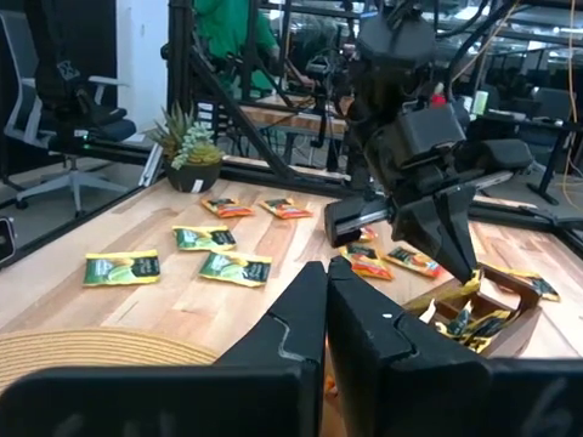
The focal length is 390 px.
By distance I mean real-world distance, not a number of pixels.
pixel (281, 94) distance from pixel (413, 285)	1528 millimetres
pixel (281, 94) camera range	1843 millimetres
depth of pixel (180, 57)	695 millimetres
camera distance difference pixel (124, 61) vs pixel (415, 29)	2902 millimetres
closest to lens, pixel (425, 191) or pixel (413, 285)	pixel (425, 191)
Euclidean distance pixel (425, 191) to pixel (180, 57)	541 millimetres
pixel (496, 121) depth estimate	3661 millimetres
